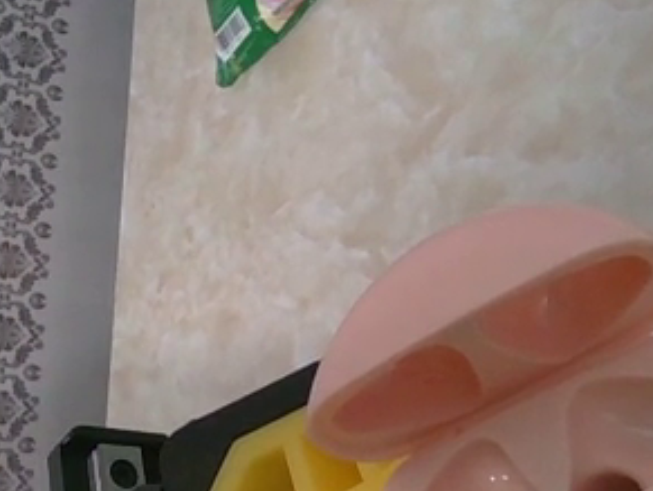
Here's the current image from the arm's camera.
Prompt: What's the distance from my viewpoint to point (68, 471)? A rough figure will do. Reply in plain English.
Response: Somewhere near 165 millimetres.

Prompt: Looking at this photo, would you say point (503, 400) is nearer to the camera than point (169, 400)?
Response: yes

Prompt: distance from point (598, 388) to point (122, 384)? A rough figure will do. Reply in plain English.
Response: It's about 623 millimetres.

